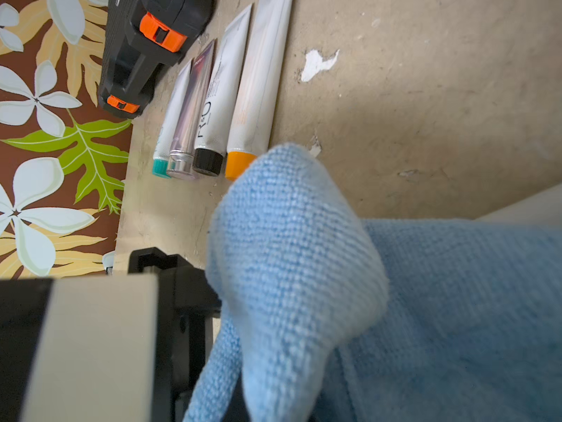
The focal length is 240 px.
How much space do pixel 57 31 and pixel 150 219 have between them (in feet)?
1.515

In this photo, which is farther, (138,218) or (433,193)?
(138,218)

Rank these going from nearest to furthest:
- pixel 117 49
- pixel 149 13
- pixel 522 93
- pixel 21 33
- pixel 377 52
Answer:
pixel 522 93
pixel 377 52
pixel 149 13
pixel 117 49
pixel 21 33

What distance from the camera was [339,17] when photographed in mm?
160

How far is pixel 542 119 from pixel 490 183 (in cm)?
2.5

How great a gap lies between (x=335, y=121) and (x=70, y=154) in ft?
2.157

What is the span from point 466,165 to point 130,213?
1.903 feet

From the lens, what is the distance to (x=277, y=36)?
0.185 m

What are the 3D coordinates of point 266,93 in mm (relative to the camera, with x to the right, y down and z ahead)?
(-12, -85, 184)

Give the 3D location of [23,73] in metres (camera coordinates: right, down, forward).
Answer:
(-0.537, -0.267, 0.455)

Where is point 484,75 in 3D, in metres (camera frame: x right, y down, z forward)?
(0.086, -0.054, 0.106)

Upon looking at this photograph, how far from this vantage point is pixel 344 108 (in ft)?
0.498

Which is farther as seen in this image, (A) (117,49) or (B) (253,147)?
(A) (117,49)

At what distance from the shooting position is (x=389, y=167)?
12.9cm

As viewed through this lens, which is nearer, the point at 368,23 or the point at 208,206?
the point at 368,23

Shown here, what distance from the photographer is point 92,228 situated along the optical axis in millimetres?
583

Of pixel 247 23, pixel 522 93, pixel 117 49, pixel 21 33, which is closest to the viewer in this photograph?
pixel 522 93

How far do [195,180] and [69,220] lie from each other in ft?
1.606

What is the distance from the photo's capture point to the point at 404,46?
12.9cm

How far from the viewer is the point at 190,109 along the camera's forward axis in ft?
0.889

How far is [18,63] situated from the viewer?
1.466ft

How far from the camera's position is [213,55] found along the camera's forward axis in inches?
11.27

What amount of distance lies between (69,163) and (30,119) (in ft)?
0.340
